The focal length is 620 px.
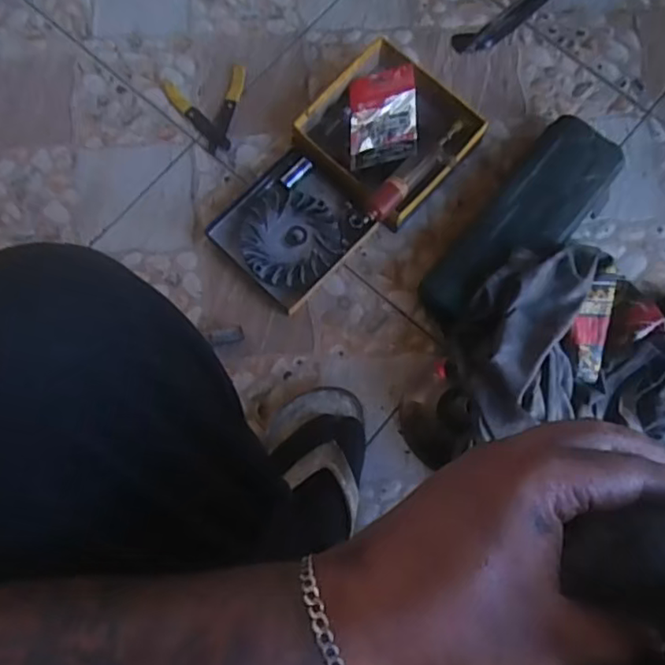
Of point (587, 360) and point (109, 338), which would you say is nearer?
point (109, 338)

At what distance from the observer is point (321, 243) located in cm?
72.8

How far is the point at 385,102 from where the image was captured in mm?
731

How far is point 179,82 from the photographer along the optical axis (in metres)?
0.78

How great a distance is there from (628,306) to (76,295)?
59.9 centimetres

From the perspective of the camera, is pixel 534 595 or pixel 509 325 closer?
pixel 534 595

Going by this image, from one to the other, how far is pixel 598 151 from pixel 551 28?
8.08 inches

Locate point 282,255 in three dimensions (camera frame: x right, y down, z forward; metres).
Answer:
(-0.058, -0.090, 0.720)

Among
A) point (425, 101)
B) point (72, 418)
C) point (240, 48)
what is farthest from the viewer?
point (240, 48)

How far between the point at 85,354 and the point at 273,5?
678 millimetres

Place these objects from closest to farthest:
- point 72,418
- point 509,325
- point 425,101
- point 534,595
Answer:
point 534,595
point 72,418
point 509,325
point 425,101

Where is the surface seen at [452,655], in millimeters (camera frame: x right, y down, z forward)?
(40, 109, 208)

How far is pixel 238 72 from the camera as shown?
785 mm

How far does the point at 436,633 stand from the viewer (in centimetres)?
20.6

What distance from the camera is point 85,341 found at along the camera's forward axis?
0.965 ft

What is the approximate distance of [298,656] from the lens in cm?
21.5

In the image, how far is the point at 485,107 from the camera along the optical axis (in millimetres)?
777

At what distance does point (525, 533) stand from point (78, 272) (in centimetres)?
23.2

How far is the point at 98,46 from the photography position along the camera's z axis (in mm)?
794

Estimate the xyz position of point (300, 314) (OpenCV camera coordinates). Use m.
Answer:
(-0.037, -0.021, 0.723)

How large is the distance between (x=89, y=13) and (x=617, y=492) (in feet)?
2.82

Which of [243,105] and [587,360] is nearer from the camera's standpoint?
[587,360]

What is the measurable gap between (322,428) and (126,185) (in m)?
0.38
